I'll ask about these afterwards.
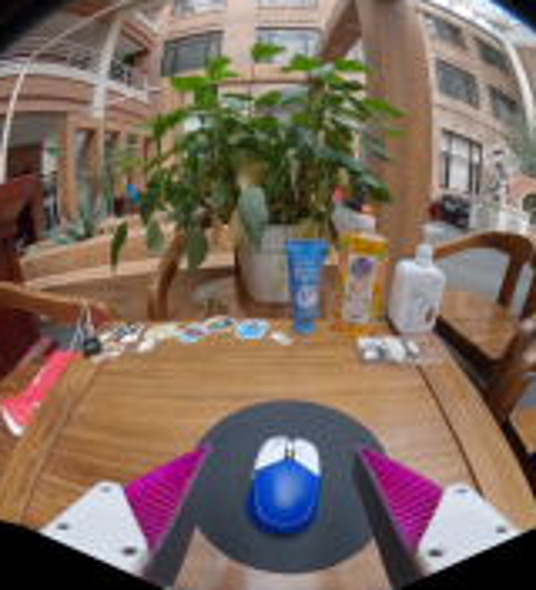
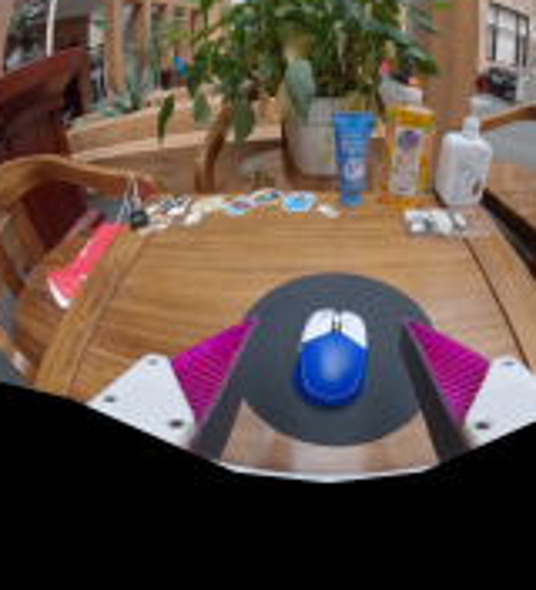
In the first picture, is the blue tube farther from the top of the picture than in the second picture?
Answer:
yes
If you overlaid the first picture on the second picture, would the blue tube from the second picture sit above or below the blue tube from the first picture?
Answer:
above
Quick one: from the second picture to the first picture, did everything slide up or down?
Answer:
down
